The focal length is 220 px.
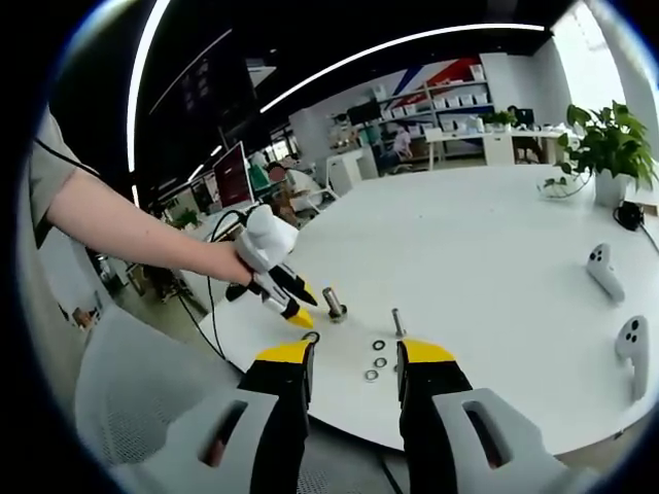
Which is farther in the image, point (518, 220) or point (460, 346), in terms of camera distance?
point (518, 220)

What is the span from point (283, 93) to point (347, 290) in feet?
18.302

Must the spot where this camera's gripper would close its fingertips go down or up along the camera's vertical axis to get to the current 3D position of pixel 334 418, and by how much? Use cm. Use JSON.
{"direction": "down", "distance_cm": 16.8}

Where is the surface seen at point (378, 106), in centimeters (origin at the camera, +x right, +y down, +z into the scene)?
(63.9, -276.4, 364.5)

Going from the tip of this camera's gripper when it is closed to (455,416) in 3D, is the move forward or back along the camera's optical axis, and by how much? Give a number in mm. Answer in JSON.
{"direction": "back", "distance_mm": 84}

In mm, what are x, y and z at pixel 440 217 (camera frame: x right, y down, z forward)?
(277, -83, 597)

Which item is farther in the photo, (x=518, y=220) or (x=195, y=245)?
(x=518, y=220)

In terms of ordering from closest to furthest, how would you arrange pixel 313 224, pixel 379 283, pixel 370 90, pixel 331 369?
pixel 331 369 < pixel 379 283 < pixel 313 224 < pixel 370 90

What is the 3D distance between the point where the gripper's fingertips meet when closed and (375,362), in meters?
0.193

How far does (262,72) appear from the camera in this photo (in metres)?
2.838

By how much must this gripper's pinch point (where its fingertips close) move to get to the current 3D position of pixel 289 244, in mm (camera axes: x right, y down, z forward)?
(-87, -57, 158)

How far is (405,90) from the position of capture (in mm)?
4553

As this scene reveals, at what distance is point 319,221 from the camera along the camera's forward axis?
902 mm

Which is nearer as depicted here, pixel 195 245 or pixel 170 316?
pixel 195 245

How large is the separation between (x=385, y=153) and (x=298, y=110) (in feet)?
10.755

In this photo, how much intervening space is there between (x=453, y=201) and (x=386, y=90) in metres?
5.833

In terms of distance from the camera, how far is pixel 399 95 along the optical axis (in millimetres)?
4691

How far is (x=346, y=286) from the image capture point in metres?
0.464

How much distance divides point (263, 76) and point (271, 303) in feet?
14.930

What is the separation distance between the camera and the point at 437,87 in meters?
4.112

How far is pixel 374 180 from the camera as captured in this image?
127.7 centimetres

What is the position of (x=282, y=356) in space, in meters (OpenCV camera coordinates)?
(-0.028, 0.049, 0.085)

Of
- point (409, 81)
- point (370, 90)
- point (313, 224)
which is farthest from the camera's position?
point (370, 90)

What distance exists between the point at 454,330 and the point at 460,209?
0.449 meters

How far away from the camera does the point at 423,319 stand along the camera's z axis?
0.320 meters

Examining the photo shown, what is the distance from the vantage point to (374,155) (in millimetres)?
4344

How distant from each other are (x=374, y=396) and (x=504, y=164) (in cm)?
318.3
